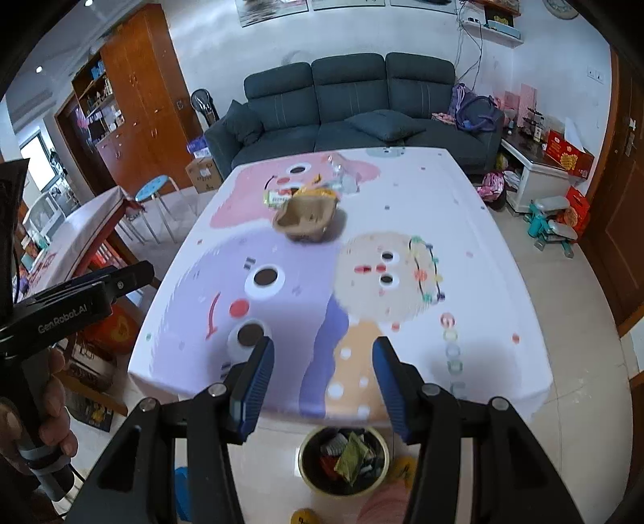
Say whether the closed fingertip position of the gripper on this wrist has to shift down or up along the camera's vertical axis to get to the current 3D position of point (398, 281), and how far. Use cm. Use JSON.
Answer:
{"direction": "up", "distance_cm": 3.0}

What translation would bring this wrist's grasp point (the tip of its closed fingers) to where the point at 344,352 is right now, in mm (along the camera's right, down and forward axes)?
(24, 53, 156)

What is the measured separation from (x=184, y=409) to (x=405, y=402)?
8.1cm

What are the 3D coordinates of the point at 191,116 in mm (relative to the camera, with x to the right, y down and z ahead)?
(-1323, -1618, 1821)

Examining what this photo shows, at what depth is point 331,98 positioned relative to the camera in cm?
157.7

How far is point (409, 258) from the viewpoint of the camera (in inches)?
14.11

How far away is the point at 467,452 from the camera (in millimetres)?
606

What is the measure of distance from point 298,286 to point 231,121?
5.467 feet

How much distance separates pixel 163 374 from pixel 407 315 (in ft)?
1.198

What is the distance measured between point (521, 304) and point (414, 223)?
227mm

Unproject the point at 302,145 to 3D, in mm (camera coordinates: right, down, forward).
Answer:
(-132, -862, 1437)

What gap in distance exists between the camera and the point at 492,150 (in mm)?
1222

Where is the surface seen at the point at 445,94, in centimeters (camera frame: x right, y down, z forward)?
(98.1, -146.7, 137.4)

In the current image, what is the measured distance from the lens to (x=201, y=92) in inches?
65.98

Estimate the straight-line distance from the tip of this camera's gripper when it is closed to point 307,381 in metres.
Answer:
0.164

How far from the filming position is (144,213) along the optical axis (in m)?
2.110

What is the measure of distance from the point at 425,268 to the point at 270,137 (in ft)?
5.757

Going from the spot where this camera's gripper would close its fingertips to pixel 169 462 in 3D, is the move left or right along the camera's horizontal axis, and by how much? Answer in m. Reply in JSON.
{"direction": "left", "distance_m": 0.052}

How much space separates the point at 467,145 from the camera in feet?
4.034

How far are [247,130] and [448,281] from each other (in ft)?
5.874

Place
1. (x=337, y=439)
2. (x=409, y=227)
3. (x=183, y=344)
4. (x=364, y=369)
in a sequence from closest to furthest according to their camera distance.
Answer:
1. (x=364, y=369)
2. (x=183, y=344)
3. (x=409, y=227)
4. (x=337, y=439)

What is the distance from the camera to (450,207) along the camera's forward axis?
420mm

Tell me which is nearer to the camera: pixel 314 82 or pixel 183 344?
pixel 183 344

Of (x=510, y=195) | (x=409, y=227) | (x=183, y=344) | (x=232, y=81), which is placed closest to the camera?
(x=183, y=344)

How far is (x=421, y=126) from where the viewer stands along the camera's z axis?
1276 mm

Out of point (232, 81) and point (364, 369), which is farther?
point (232, 81)

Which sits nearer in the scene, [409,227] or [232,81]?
[409,227]
